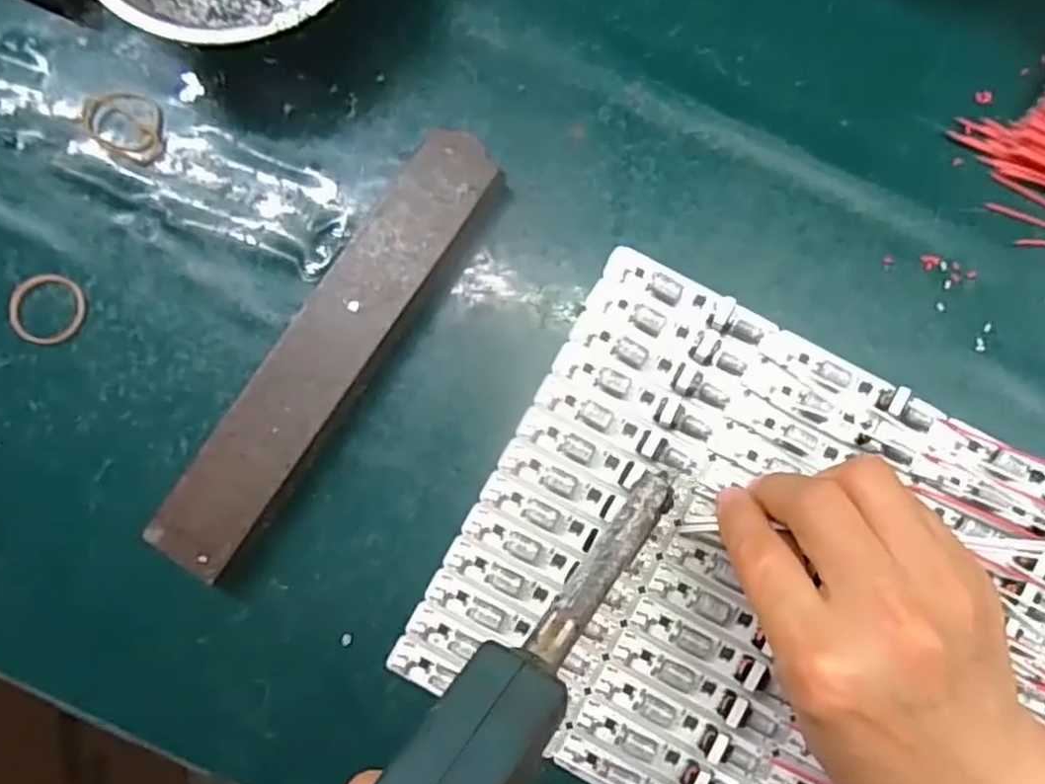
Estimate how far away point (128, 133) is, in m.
0.305
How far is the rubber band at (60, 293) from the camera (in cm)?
30.0
